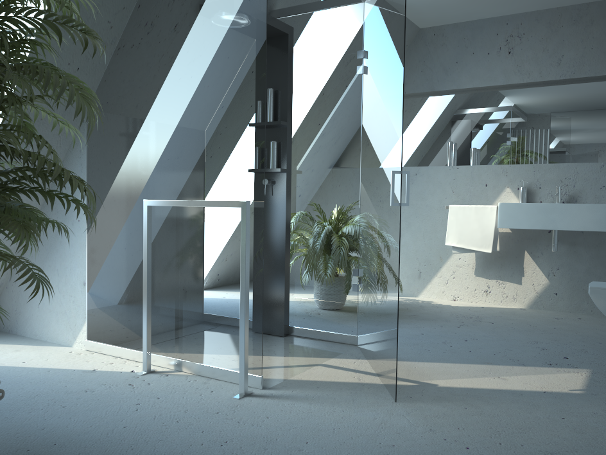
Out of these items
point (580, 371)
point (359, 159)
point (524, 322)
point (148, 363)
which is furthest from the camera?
point (524, 322)

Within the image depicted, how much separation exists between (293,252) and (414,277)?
2060 mm

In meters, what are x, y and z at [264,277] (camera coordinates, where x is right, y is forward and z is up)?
(-0.25, 3.73, -0.33)

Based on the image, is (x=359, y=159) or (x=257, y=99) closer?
(x=257, y=99)

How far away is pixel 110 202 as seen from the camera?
310cm

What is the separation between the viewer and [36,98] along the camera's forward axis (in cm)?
176

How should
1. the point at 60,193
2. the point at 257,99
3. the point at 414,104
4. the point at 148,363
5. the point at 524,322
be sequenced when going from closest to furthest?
the point at 60,193 → the point at 257,99 → the point at 148,363 → the point at 524,322 → the point at 414,104

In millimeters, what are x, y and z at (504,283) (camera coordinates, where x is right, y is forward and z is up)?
(1754, 4966, -483)

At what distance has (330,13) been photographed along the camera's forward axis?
3504 mm

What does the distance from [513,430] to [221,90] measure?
1.92 meters

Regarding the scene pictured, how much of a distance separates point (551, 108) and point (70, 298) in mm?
4043

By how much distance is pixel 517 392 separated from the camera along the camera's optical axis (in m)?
2.63

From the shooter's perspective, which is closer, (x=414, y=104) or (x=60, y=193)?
(x=60, y=193)

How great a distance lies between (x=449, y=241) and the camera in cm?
500

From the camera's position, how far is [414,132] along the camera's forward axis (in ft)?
18.0

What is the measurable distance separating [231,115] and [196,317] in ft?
3.26

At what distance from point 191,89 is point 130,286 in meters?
1.09

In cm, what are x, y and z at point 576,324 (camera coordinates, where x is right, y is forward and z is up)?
(202, 424, -72)

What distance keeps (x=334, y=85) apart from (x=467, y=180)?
6.90 ft

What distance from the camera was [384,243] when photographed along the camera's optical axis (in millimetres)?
2725

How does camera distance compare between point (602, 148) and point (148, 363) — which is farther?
point (602, 148)

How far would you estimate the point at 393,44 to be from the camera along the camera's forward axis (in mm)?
2612

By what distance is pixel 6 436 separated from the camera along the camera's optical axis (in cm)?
203
